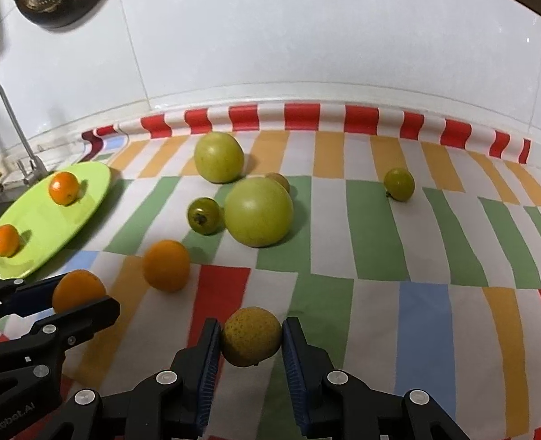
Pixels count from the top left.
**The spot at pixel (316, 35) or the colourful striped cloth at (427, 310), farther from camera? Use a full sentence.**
Comparing how far the spot at pixel (316, 35) and the colourful striped cloth at (427, 310) are from the camera, the farther is the spot at pixel (316, 35).

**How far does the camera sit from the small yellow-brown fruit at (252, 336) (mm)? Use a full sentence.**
The image puts the small yellow-brown fruit at (252, 336) at a depth of 103mm.

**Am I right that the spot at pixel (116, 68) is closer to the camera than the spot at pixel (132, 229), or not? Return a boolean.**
False

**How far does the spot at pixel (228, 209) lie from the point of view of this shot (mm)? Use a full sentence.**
The spot at pixel (228, 209) lies at roughly 194mm from the camera.

